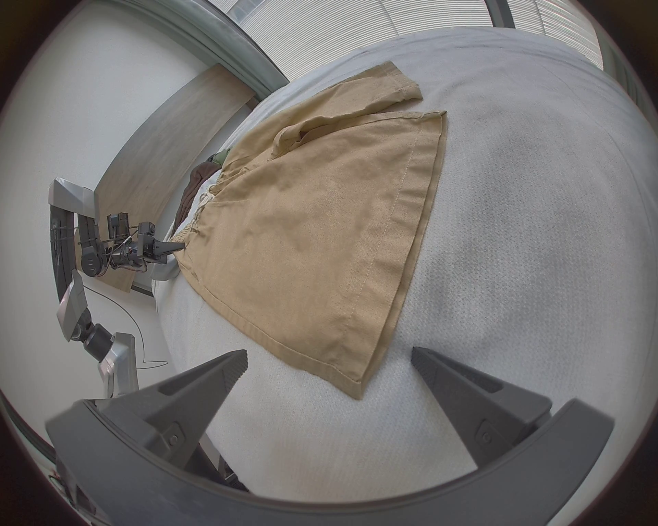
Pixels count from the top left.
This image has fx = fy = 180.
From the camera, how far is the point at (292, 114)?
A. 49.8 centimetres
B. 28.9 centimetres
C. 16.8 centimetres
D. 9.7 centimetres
B.
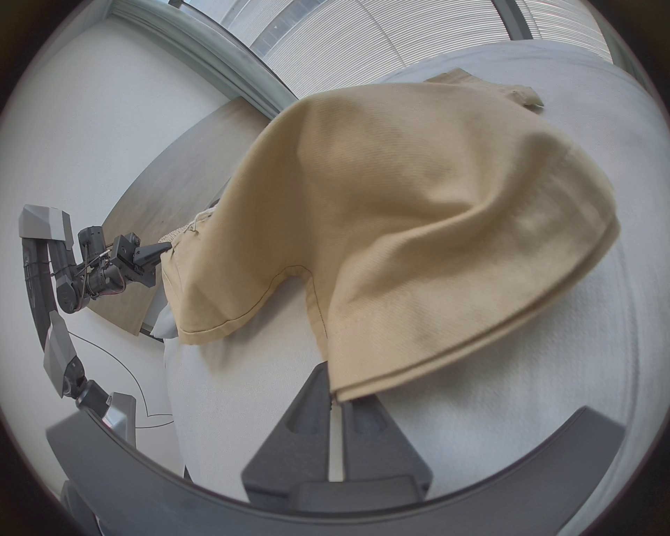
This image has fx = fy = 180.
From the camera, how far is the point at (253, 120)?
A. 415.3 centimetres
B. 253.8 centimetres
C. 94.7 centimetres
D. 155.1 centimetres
C.
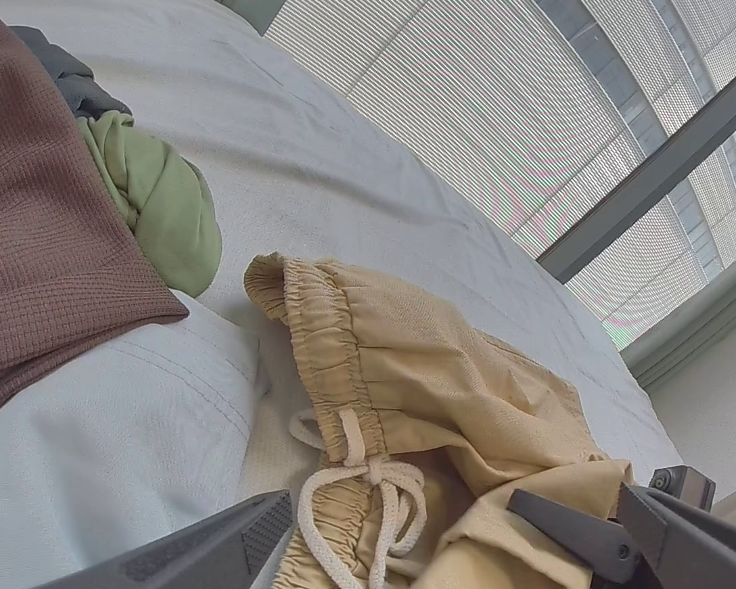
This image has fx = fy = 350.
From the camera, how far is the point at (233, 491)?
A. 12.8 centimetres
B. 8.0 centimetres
A.
